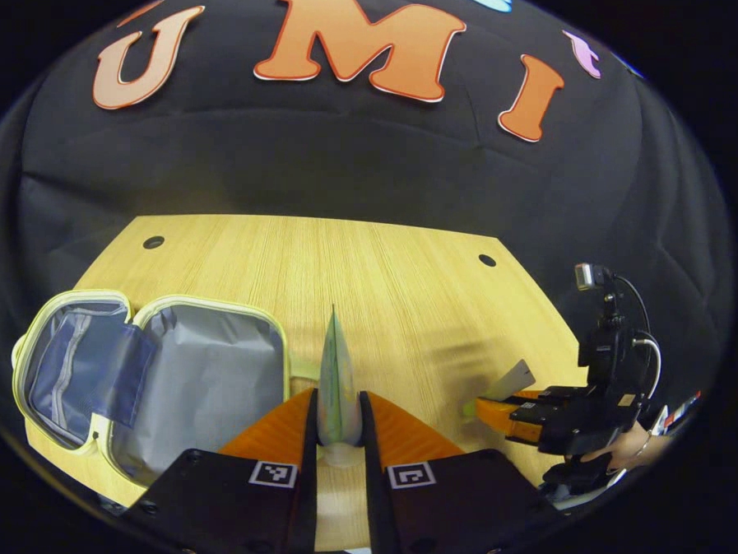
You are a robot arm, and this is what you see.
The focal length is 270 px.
When you look at this picture and think about how far things are from the camera, which would you say is nearer, the open pale-yellow suitcase near (143, 375) or the point at (525, 229)? Tell me briefly.
Answer:
The open pale-yellow suitcase near (143, 375) is nearer the lens.
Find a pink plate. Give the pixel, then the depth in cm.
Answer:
I can't see the pink plate here.
Point to the wooden desk.
Answer:
(390, 267)
